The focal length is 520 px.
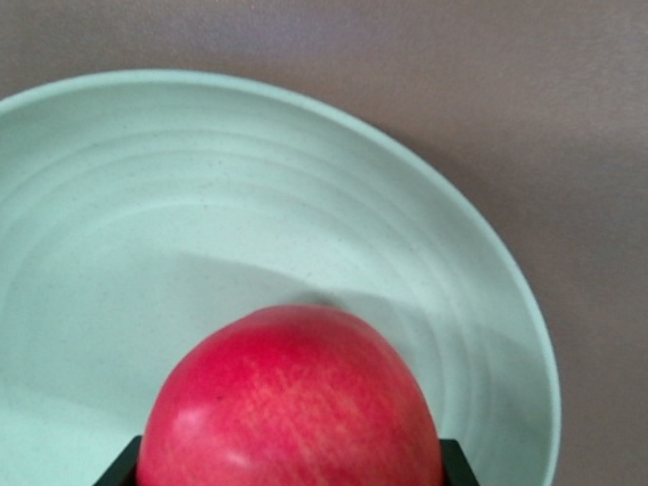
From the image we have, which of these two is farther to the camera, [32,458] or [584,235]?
[32,458]

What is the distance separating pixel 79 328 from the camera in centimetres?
17.8

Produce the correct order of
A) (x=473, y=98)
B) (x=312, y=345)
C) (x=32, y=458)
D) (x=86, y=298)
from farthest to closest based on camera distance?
1. (x=32, y=458)
2. (x=86, y=298)
3. (x=473, y=98)
4. (x=312, y=345)

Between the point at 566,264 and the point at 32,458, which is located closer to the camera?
the point at 566,264

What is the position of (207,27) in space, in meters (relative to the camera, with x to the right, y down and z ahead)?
(-0.034, -0.063, 0.153)

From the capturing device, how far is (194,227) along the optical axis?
0.165 metres

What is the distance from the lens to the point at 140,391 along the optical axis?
0.608 ft

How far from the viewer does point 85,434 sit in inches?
7.56

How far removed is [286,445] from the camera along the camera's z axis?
0.360 ft

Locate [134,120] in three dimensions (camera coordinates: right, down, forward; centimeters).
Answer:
(-5.3, -3.4, 14.6)

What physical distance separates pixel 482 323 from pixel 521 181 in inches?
1.80

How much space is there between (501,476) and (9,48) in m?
0.209

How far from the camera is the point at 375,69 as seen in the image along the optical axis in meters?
0.153

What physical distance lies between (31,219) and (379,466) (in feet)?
0.425

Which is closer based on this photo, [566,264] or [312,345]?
[312,345]

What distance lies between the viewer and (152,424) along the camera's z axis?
0.125 metres

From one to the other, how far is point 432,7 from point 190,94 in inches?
2.83

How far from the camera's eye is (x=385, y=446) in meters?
0.113

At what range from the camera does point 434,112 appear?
0.155 meters

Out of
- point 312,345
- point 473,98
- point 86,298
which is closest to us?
point 312,345

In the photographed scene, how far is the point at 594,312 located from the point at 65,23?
191 millimetres

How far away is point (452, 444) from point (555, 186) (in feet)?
0.277

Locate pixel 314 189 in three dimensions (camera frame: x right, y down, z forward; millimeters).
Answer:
(-3, -16, 155)
